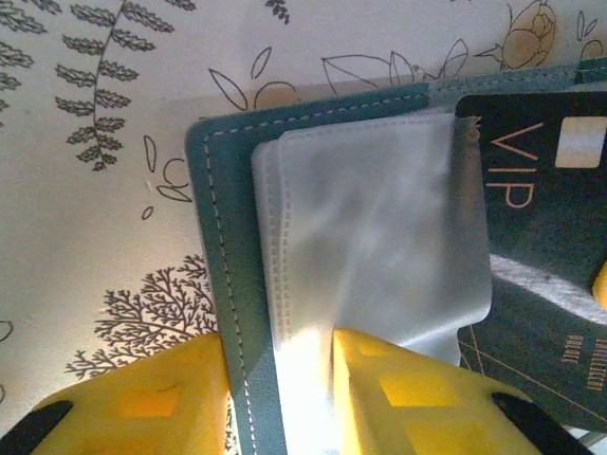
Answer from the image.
find the forward offset of the dark credit card located at column 544, row 212 from the fingertips along the gripper's pointing direction
Answer: 0.6 inches
The gripper should point straight at the dark credit card located at column 544, row 212. How far must it move in each in-plane direction?
(A) left 2.4 inches, then down 1.1 inches
(B) right 2.4 inches, then down 1.1 inches
(C) right 2.4 inches, then up 1.1 inches
(D) left 2.4 inches, then up 1.1 inches
Answer: (C) right 2.4 inches, then up 1.1 inches
I need to point straight at the teal card holder located at column 227, row 249. How much left/right, how much up/down?
(A) left 0.4 inches, then down 1.0 inches
(B) left 0.4 inches, then up 1.0 inches
Answer: (B) left 0.4 inches, then up 1.0 inches
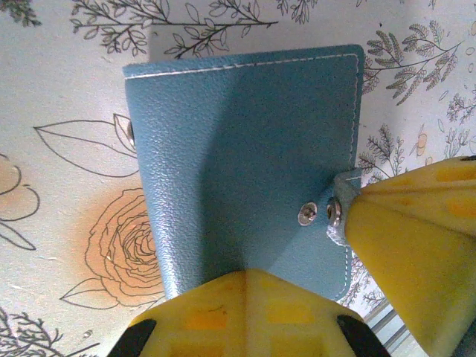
The gripper should point straight at the card holder located at column 239, row 163. How far must it move in each in-plane direction?
(A) left 0.1 inches, then up 1.6 inches
(B) left 0.1 inches, then down 1.6 inches
Answer: (A) left 0.1 inches, then up 1.6 inches
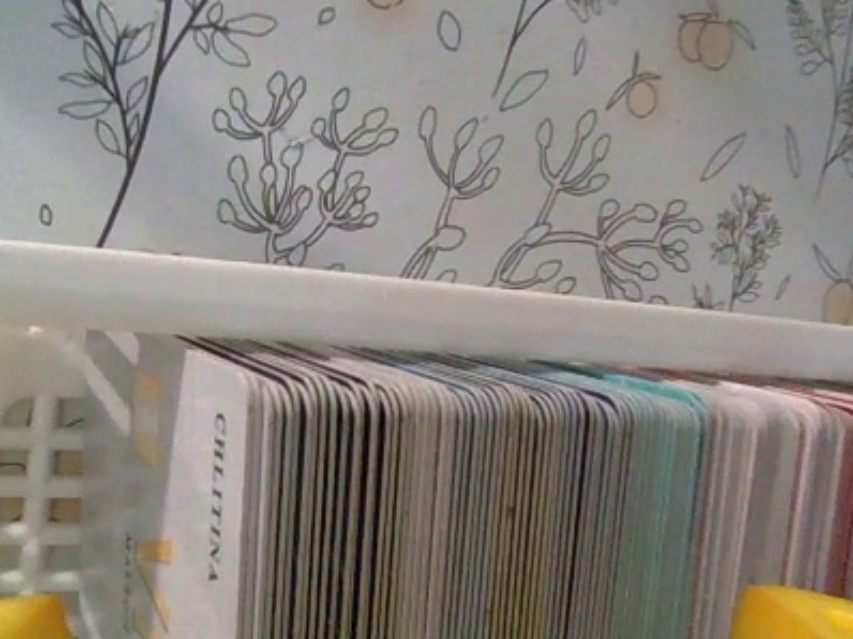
The gripper should point straight at the white slotted plastic basket located at column 343, row 281. How far must it move in each in-plane direction?
(A) left 0.3 inches, then up 1.4 inches
(B) left 0.3 inches, then down 1.4 inches
Answer: (A) left 0.3 inches, then up 1.4 inches
